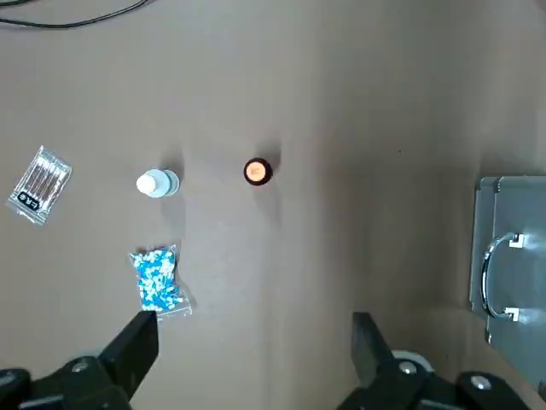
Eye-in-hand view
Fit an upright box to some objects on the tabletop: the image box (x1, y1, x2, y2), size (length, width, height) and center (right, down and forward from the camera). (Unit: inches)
1. white bottle: [136, 169, 180, 198], [1.7, 1.5, 4.0], [-7.4, -1.4, 22.0] in

